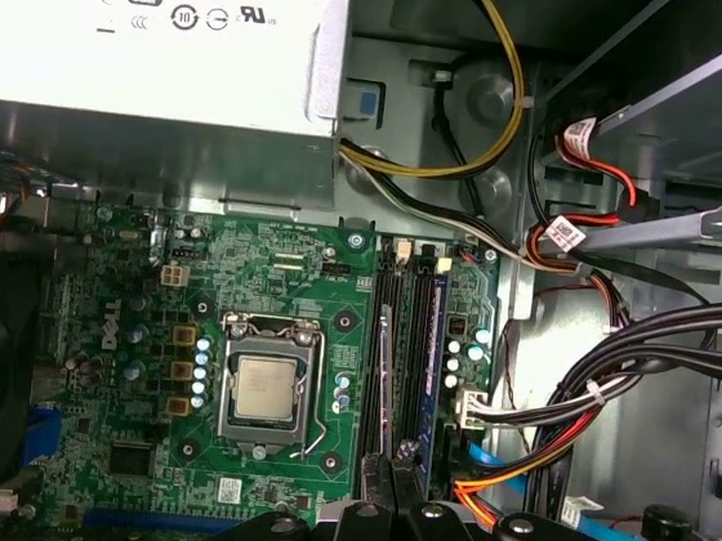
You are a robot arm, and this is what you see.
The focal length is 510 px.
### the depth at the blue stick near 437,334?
25.8 centimetres

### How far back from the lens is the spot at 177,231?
26.8 centimetres

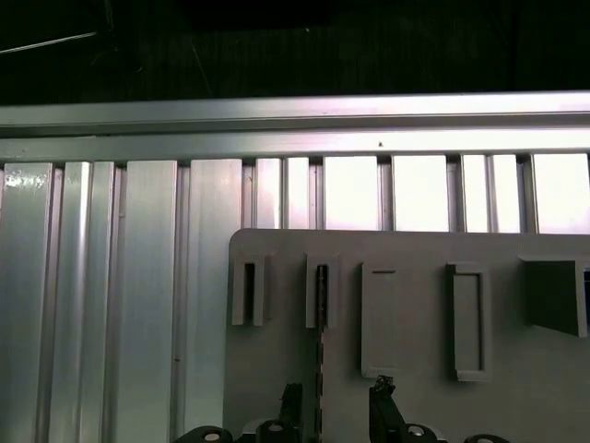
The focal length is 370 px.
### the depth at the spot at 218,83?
107.4 centimetres

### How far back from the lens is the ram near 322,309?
17.9 centimetres

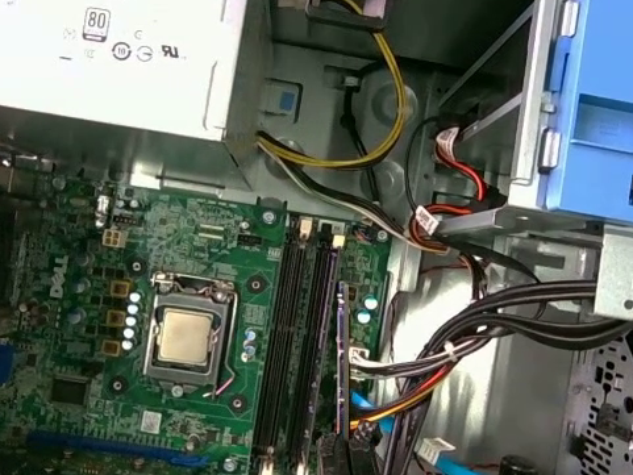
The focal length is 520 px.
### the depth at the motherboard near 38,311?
31.7 centimetres

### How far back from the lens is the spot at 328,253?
32.5 centimetres

